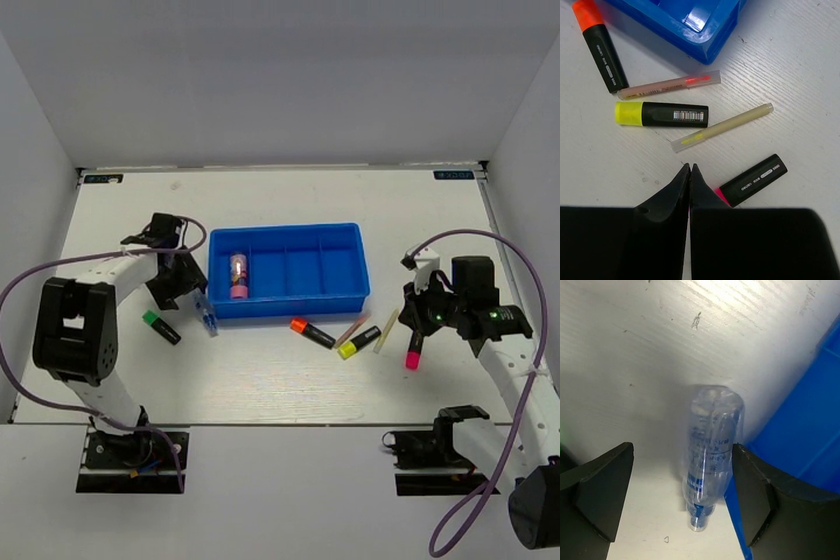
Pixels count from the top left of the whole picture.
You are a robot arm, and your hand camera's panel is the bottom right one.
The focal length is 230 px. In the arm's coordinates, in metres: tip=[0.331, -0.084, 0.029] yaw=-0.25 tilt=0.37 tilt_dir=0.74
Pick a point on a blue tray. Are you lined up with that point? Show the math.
Blue tray: pixel (834, 420)
Spot straight below the gripper: (676, 431)
Error right in the image ≈ 0.078 m
Error up in the image ≈ 0.030 m
Image right, in the arm's axes = (cos(yaw), sin(yaw)) = (cos(-0.25), sin(-0.25)) = (0.969, -0.247)
Image up, in the arm's axes = (-sin(yaw), cos(yaw)) = (0.247, 0.969)
Move = error right · image right + error up · image up = 0.078 · (0.969, -0.247) + 0.030 · (0.247, 0.969) = (0.083, 0.010) m
New position = tip + move = (0.331, -0.084) + (0.083, 0.010) = (0.414, -0.074) m
Length of the move = √(0.083² + 0.010²) = 0.084 m
Lined up (within 0.02 m)? 0.084 ≥ 0.02, so no
